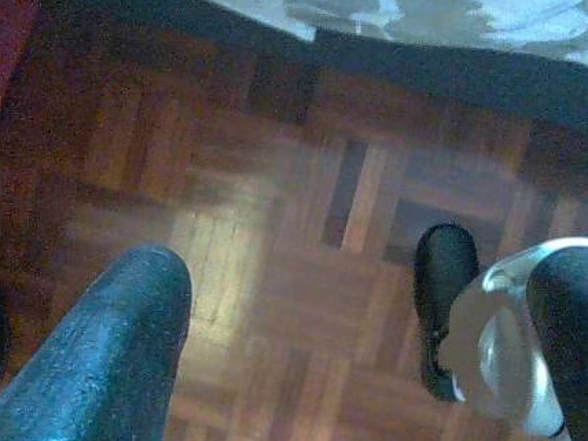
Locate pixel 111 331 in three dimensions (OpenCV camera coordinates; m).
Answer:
(-0.023, 0.014, 0.070)

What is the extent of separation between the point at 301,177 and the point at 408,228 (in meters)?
0.130

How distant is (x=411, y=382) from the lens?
23.93 inches

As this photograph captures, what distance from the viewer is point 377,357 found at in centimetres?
61.2

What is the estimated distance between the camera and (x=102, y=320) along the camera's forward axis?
0.071m

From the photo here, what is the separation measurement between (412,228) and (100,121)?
36.3cm

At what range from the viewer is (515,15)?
283 millimetres

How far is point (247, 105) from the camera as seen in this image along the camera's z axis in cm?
62.2

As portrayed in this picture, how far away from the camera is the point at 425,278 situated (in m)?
0.572

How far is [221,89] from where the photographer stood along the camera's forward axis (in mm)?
624

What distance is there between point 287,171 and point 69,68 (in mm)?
262

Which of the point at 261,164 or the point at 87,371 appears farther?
the point at 261,164

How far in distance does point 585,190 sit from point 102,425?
2.044 ft

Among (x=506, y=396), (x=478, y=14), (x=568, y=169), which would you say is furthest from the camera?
(x=568, y=169)

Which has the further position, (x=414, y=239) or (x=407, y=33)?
(x=414, y=239)

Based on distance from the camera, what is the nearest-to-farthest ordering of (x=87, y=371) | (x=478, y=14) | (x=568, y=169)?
1. (x=87, y=371)
2. (x=478, y=14)
3. (x=568, y=169)

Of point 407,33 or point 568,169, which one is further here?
point 568,169

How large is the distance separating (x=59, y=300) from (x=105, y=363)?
2.094ft

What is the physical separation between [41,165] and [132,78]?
0.458ft

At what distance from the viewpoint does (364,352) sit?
0.613 metres

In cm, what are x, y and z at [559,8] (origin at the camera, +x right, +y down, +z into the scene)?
(13.1, -10.4, 27.4)

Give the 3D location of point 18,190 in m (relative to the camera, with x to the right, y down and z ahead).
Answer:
(-0.308, -0.033, 0.641)

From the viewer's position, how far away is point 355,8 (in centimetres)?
31.5
